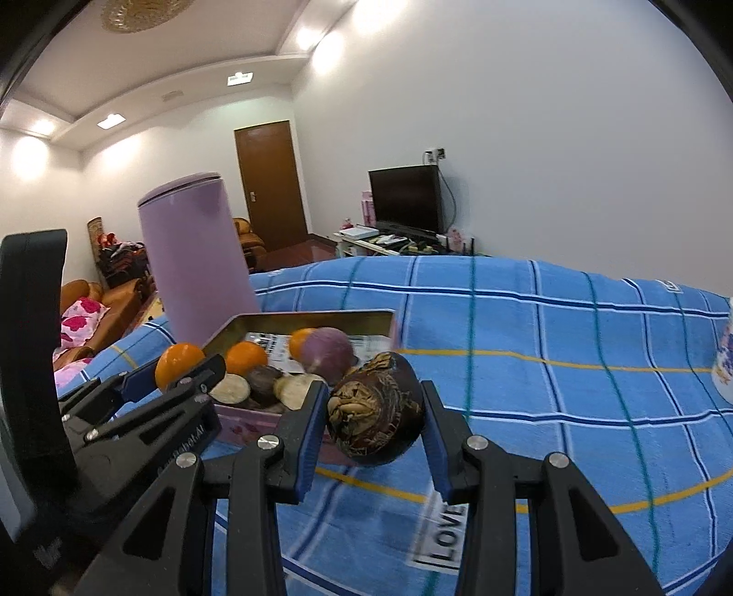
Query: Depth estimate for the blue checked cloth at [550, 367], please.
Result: ~23.3 centimetres
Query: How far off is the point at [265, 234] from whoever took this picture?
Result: ~402.8 centimetres
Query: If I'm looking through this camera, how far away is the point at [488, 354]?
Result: ~26.4 centimetres
